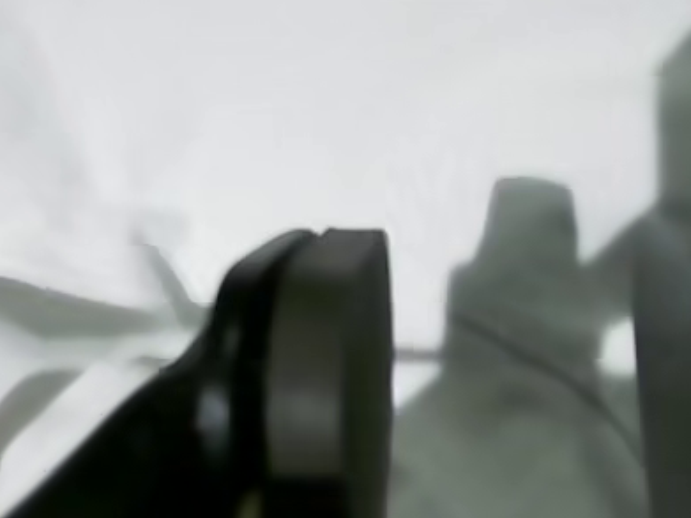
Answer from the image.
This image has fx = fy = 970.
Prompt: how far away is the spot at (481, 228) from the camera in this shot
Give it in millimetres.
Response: 225 millimeters.

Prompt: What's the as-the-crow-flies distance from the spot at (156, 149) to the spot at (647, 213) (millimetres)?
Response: 117 millimeters.

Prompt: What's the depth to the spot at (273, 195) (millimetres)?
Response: 235 millimeters.

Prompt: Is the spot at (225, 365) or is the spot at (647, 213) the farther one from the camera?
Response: The spot at (647, 213).

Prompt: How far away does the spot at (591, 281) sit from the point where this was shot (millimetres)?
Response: 218 millimeters.

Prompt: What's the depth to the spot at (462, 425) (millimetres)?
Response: 222 millimeters.

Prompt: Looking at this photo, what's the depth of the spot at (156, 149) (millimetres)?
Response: 242 millimeters.

